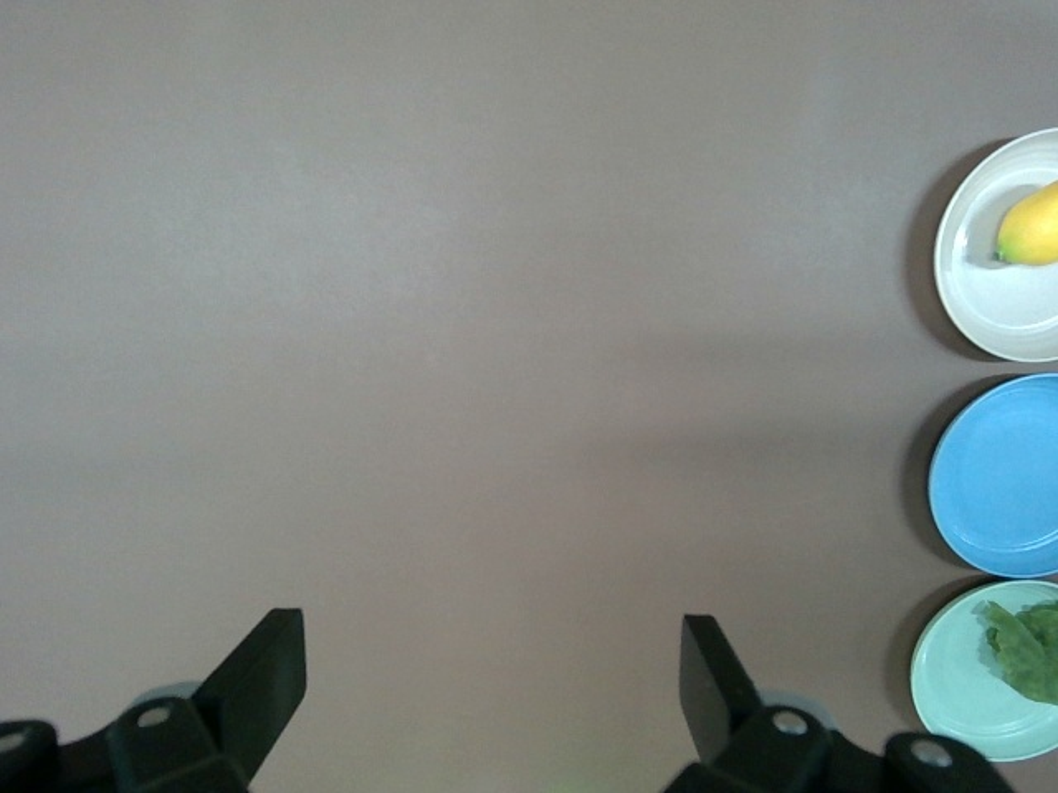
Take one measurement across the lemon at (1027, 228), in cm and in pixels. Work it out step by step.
Physical size: about 5.5 cm
Opposite edges: (1027, 197), (1027, 265)
Size in the image = 265 - 197 = 68 px
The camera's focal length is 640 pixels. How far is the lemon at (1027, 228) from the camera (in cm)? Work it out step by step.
Distance from the camera = focal length * physical size / size in the image = 640 * 5.5 / 68 = 51.8 cm
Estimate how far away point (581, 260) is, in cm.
57.4
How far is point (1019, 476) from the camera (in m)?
0.604
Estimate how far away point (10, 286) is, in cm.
57.7
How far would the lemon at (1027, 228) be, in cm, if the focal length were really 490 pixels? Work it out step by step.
Distance from the camera = focal length * physical size / size in the image = 490 * 5.5 / 68 = 39.6 cm
